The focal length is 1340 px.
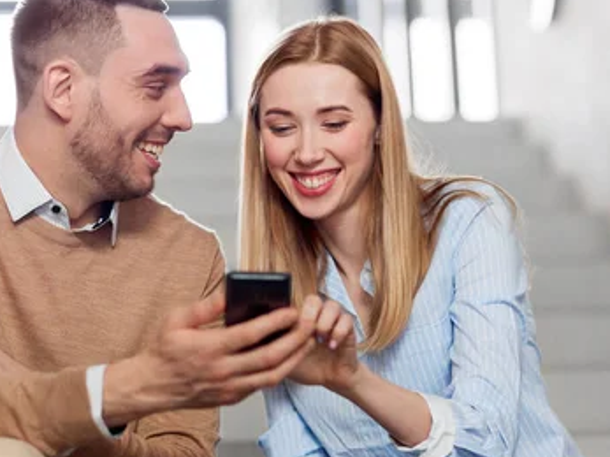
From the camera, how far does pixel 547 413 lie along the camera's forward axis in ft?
5.75

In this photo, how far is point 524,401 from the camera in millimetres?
1745

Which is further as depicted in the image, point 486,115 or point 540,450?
point 486,115

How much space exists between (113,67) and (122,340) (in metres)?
0.40

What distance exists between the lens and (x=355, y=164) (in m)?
1.87

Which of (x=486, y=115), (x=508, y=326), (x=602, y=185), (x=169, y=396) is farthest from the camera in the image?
(x=486, y=115)

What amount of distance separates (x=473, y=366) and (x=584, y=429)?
128 cm

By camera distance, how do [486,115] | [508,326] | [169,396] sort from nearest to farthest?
[169,396]
[508,326]
[486,115]

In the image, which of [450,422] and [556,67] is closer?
[450,422]

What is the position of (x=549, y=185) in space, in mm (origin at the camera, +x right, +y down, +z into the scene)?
(786, -138, 4336)

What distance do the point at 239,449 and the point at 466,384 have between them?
1050 mm

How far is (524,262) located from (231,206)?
204 cm

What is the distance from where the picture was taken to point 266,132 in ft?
6.21

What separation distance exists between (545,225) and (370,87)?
203 centimetres

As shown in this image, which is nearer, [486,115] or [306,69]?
[306,69]

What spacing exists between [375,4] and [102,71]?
211 inches

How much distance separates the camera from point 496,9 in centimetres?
557

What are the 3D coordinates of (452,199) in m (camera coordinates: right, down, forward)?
(0.20, -0.04, 1.86)

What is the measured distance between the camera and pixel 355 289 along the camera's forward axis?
1.92 meters

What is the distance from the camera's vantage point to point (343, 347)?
1.48 meters

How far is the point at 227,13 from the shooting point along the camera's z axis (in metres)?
8.51

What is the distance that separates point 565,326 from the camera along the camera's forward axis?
3.20m

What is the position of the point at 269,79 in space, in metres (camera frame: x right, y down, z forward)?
(-0.05, -0.21, 1.90)
